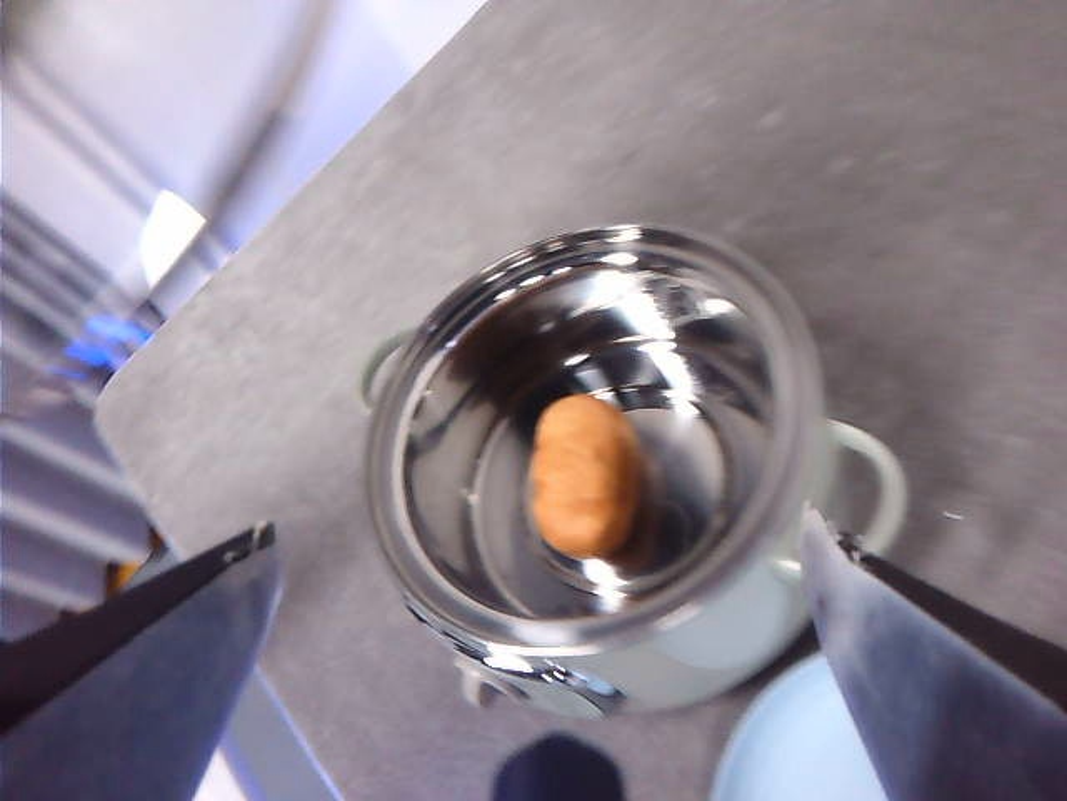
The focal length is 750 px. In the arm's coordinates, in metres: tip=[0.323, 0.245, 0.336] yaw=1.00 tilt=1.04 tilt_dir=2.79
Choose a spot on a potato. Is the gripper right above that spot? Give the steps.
Potato: pixel (584, 476)
Where the gripper would land: below the picture
Gap right in the picture ≈ -0.050 m
Gap up in the picture ≈ 0.135 m
Picture right, in the arm's axes = (cos(yaw), sin(yaw)) = (cos(1.00), sin(1.00)) = (0.540, 0.841)
Picture up, in the arm's axes = (-sin(yaw), cos(yaw)) = (-0.841, 0.540)
Move = gap right × picture right + gap up × picture up = -0.050 × (0.540, 0.841) + 0.135 × (-0.841, 0.540) = (-0.141, 0.031) m
Goal = tip + move = (0.323, 0.245) + (-0.141, 0.031) = (0.182, 0.276) m
Distance to move = √((-0.141)² + 0.031²) = 0.144 m
Lined up (within 0.02 m)? 0.144 ≥ 0.02, so no
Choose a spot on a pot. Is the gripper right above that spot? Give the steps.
Pot: pixel (667, 653)
Where the gripper would land: below the picture
Gap right in the picture ≈ -0.017 m
Gap up in the picture ≈ 0.045 m
Picture right, in the arm's axes = (cos(yaw), sin(yaw)) = (cos(1.00), sin(1.00)) = (0.540, 0.841)
Picture up, in the arm's axes = (-sin(yaw), cos(yaw)) = (-0.841, 0.540)
Move = gap right × picture right + gap up × picture up = -0.017 × (0.540, 0.841) + 0.045 × (-0.841, 0.540) = (-0.047, 0.010) m
Goal = tip + move = (0.323, 0.245) + (-0.047, 0.010) = (0.276, 0.255) m
Distance to move = √((-0.047)² + 0.010²) = 0.048 m
Lined up (within 0.02 m)? 0.048 ≥ 0.02, so no
